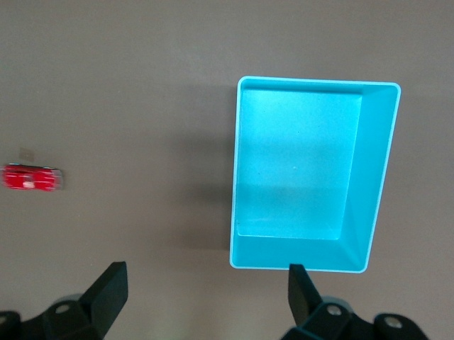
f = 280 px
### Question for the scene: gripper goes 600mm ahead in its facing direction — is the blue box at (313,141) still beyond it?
no

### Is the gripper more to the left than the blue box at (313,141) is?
yes

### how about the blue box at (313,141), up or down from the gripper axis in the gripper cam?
up

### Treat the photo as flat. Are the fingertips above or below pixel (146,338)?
above

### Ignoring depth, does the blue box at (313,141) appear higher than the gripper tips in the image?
yes

